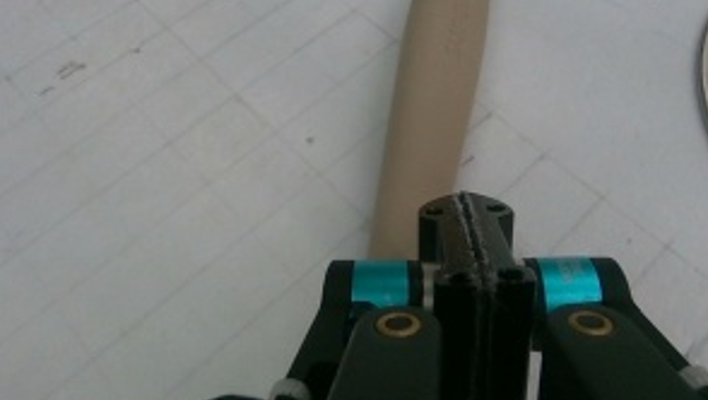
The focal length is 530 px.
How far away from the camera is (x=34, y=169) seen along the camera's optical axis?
15.8 centimetres

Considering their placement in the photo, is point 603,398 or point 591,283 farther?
point 591,283

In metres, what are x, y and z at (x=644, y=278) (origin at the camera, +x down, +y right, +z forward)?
(0.019, 0.070, 0.120)

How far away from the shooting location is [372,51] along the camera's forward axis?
0.164m

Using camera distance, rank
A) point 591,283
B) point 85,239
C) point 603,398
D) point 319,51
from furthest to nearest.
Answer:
point 319,51, point 85,239, point 591,283, point 603,398

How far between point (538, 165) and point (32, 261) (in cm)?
13.6

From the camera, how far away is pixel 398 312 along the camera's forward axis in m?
0.069

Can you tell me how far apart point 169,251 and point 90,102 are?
6.0cm

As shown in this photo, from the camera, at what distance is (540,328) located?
2.85 inches

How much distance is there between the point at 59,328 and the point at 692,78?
184mm

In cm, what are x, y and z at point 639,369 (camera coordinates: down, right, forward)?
(1.9, 3.1, 5.4)

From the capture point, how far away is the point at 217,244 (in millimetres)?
139

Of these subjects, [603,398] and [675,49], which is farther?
[675,49]

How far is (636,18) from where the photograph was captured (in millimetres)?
157

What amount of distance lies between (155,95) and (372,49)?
6.7cm

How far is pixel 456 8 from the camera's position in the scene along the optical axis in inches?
5.90

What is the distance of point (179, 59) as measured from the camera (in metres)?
0.172

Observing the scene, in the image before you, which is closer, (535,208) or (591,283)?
(591,283)

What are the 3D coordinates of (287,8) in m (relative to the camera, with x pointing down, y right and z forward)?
(-0.063, -0.021, 0.177)

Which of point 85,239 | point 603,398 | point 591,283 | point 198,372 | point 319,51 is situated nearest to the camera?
point 603,398

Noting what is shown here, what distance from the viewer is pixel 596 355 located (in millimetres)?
57

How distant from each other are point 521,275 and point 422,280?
0.047ft

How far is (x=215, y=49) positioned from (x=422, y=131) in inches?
2.99
